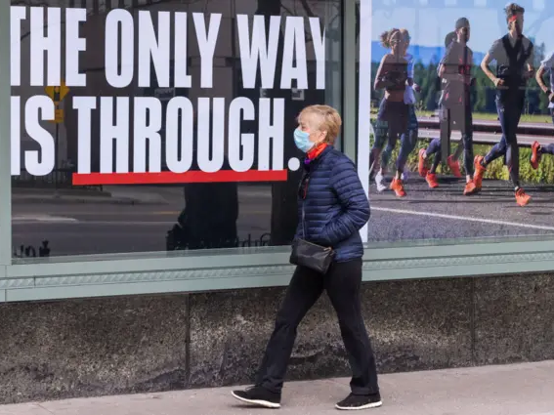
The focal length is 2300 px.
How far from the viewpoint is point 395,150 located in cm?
1548

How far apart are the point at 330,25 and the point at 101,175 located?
2125 millimetres

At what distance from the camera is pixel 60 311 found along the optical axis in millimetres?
13204

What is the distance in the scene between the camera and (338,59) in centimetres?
1495

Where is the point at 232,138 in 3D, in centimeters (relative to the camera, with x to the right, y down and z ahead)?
(-28, -43, 1431)

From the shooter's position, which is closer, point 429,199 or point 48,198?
point 48,198

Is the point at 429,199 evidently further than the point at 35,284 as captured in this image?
Yes

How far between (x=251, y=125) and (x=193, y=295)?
3.94 ft

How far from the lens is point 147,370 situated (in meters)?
13.8

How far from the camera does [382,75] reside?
1527 centimetres

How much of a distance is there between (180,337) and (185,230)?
0.68 m

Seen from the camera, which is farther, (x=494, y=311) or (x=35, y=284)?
(x=494, y=311)

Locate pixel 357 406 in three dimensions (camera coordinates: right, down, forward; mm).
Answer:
(460, 1144, 13203)

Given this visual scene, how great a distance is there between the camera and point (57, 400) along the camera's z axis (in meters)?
13.3

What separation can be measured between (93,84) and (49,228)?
0.89m

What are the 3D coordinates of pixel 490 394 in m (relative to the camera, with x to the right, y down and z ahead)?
(1.32, 1.15, 14.16)

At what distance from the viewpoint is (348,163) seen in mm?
12695

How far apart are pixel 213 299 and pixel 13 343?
1.57 m

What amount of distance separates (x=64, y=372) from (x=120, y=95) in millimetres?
1692

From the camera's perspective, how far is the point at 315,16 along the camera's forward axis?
583 inches

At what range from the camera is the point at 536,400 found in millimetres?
13858
